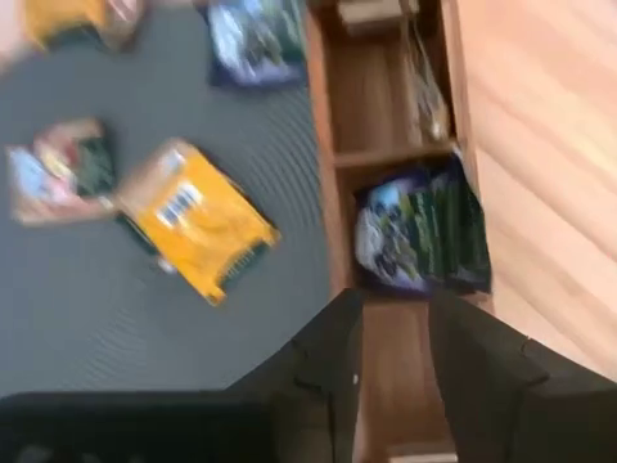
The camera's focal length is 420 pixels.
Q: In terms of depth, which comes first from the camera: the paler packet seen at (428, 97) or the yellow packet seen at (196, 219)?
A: Between the paler packet seen at (428, 97) and the yellow packet seen at (196, 219), the lens is nearest to the paler packet.
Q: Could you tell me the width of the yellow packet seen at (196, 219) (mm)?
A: A grasp on the yellow packet seen at (196, 219) requires a jaw opening of about 66 mm.
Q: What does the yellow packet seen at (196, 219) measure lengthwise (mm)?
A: From one end to the other, the yellow packet seen at (196, 219) is roughly 93 mm.
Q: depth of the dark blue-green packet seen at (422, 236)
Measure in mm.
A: The distance from the camera to the dark blue-green packet seen at (422, 236) is 197 mm.
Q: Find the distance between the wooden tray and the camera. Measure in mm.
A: From where the picture was taken, the wooden tray is about 230 mm away.
